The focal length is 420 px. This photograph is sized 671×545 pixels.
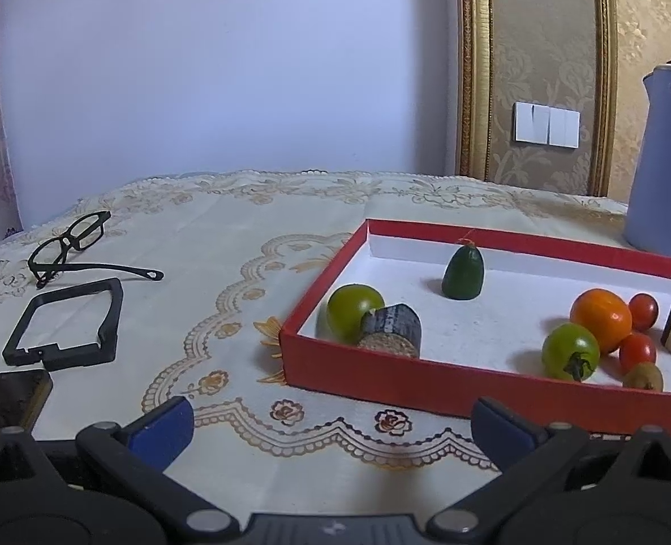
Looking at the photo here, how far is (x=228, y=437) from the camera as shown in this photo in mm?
183

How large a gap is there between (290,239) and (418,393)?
10.13 inches

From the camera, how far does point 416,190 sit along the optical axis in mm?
590

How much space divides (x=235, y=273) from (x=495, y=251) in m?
0.220

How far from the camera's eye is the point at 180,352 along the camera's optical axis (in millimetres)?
247

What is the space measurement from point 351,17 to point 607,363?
2.956ft

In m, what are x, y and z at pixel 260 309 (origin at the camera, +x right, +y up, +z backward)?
(-0.052, -0.026, -0.291)

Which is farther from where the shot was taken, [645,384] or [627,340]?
[627,340]

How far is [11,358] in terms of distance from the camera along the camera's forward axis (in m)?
0.223

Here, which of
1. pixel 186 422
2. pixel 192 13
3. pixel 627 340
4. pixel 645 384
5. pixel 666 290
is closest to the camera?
pixel 186 422

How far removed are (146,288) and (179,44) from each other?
2.618 feet

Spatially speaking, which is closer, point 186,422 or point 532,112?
point 186,422

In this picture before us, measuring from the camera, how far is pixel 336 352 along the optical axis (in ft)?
0.650

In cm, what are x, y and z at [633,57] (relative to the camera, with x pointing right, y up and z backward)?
(77.3, 57.5, -79.0)

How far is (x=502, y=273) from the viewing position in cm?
33.4

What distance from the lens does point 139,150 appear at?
956 mm

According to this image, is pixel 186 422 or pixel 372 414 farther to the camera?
pixel 372 414

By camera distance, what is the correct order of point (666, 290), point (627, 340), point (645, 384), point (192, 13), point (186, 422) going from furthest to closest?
point (192, 13), point (666, 290), point (627, 340), point (645, 384), point (186, 422)

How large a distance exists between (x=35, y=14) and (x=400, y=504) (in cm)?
133.1

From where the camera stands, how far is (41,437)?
0.564ft

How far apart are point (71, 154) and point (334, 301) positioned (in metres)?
1.057

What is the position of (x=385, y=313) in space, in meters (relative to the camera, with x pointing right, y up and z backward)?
(0.026, -0.021, -0.218)

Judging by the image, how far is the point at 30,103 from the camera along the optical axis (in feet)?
2.882
